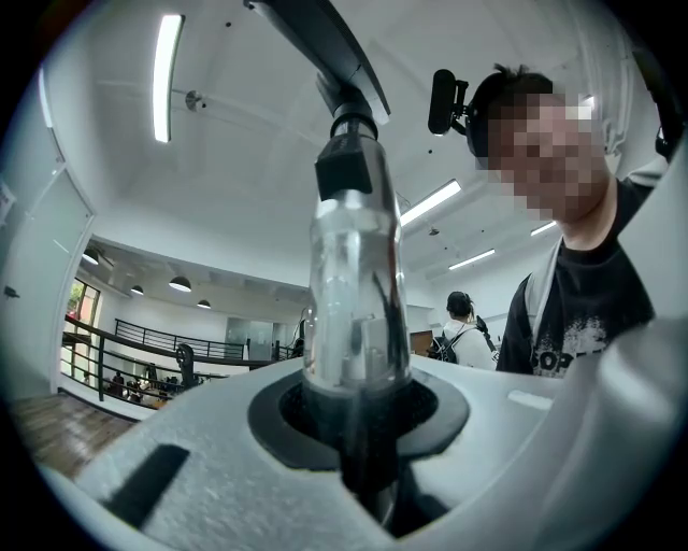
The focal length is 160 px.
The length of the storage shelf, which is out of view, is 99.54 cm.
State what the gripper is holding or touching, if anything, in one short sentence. The gripper appears to be holding a clear, bottle-like object with a black top.
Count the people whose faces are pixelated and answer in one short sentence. There is one person with a pixelated face.
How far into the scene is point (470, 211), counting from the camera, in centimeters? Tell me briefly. The range from the camera to point (470, 211) is 256 cm.
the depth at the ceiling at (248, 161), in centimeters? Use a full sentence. The ceiling at (248, 161) appears at a camera distance of 193 cm.
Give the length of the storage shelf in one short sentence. The storage shelf is 99.54 cm long.
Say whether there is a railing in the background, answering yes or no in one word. Yes
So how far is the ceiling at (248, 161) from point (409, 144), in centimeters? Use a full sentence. Taking depth into account, the ceiling at (248, 161) and point (409, 144) are 233 cm apart.
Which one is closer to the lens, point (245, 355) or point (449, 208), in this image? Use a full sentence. When point (245, 355) and point (449, 208) are compared by distance to the camera, the closer is point (449, 208).
